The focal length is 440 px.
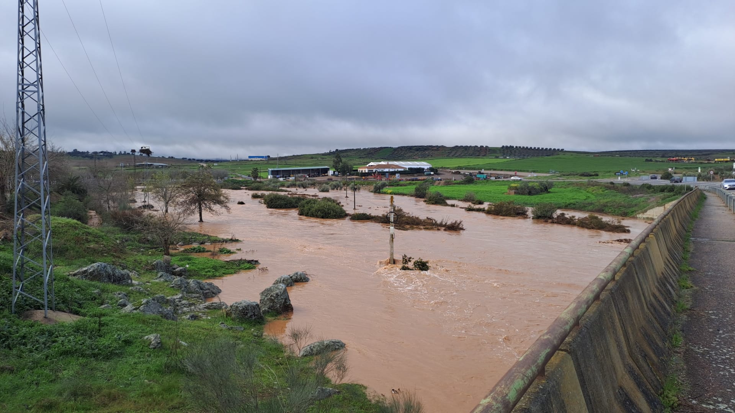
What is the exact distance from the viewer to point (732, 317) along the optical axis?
6316 mm

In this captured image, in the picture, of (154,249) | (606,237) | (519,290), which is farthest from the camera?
(606,237)

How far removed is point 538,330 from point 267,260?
12716mm

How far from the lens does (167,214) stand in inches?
1115

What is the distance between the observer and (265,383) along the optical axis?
6.74m

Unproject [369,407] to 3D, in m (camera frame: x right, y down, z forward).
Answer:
(0.03, 3.17, 6.89)

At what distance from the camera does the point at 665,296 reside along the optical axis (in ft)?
23.0

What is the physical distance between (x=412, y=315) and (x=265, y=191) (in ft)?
216

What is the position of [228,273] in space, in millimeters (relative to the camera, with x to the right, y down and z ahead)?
(-5446, 2636, 17156)

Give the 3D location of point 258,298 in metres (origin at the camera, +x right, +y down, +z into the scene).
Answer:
(-3.50, 2.94, 13.98)

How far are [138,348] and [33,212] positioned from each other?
62.5ft

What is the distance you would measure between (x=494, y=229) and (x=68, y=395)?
31498mm

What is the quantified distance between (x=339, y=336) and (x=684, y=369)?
760cm

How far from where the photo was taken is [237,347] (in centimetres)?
757

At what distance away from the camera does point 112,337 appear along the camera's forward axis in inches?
309

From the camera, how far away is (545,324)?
12.6 m

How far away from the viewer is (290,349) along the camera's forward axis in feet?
29.2

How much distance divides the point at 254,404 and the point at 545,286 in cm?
1484

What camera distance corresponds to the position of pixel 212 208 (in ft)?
135

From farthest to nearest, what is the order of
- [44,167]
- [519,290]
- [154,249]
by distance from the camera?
[154,249]
[519,290]
[44,167]

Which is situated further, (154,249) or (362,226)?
(362,226)

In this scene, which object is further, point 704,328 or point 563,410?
point 704,328

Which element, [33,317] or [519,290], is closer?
[33,317]
